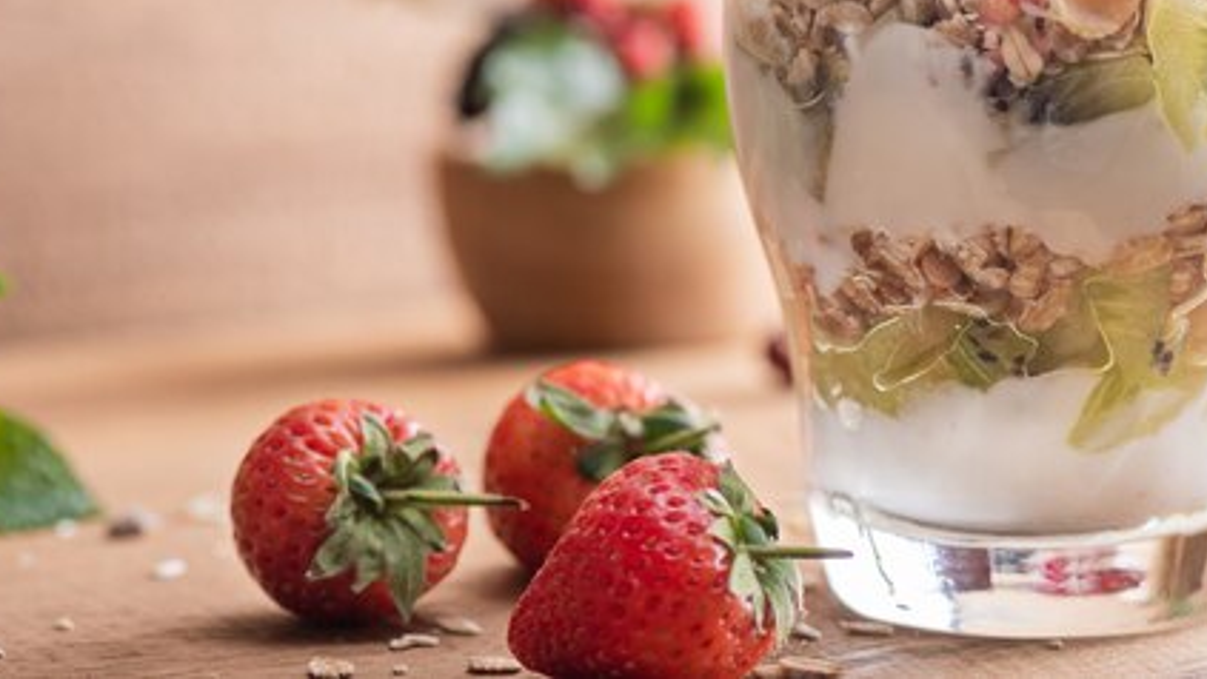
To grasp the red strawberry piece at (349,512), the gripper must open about 1.1 inches.
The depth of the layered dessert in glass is 19.3 inches.
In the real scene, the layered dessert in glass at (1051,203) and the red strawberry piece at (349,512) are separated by 4.0 inches, point to point.
